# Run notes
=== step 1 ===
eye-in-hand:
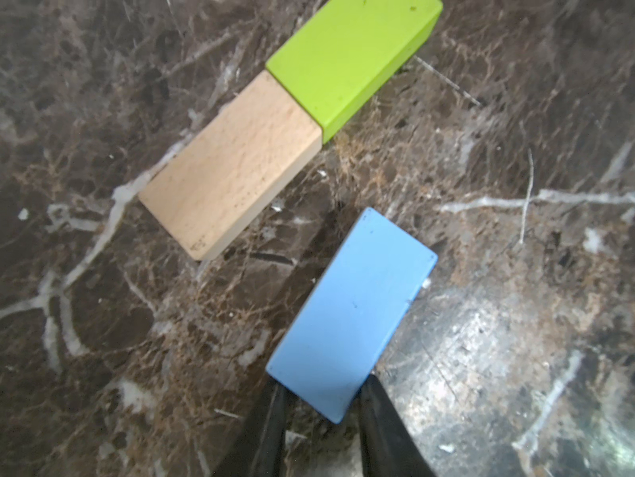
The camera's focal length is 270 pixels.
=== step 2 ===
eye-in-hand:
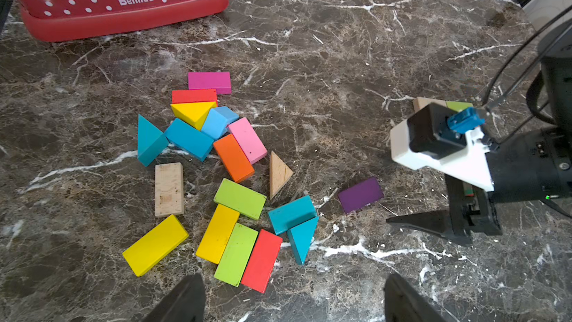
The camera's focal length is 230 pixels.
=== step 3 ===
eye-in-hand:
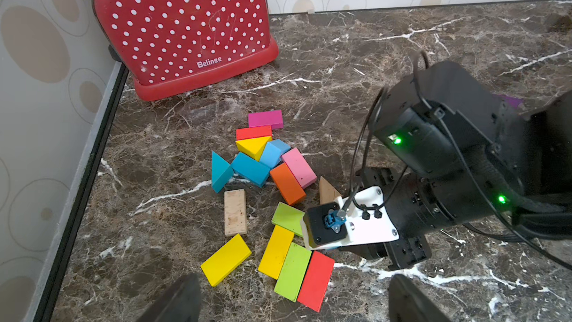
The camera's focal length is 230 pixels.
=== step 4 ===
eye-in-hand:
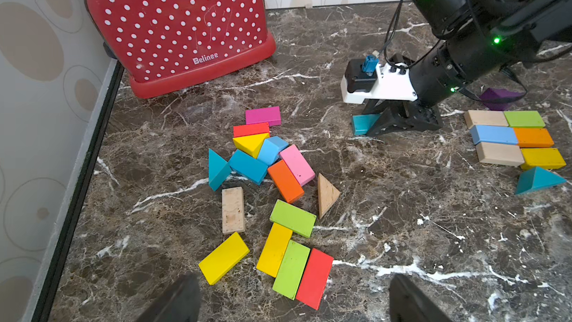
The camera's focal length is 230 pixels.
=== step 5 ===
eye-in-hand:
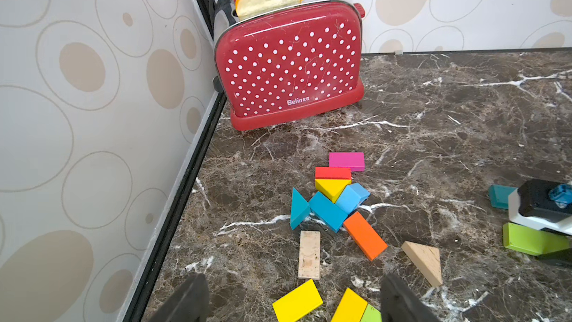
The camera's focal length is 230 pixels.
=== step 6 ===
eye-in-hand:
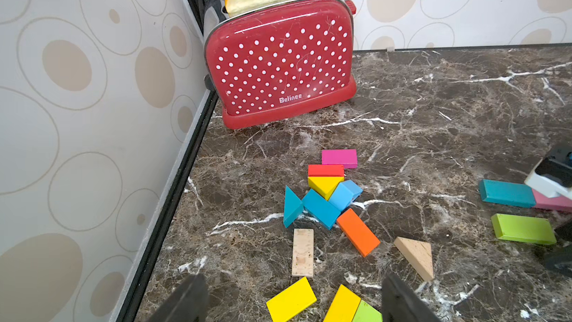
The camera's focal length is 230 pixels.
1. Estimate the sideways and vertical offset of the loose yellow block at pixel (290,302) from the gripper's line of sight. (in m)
left by 0.000 m; down by 0.207 m
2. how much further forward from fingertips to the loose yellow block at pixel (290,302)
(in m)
0.125 m
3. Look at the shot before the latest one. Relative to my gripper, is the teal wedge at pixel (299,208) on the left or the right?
right
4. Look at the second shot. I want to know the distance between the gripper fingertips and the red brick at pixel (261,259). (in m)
0.196 m
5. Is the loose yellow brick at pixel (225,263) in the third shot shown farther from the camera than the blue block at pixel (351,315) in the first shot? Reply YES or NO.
YES
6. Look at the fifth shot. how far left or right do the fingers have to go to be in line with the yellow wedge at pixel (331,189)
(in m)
right by 0.063 m
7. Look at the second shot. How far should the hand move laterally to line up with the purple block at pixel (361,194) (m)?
right by 0.102 m
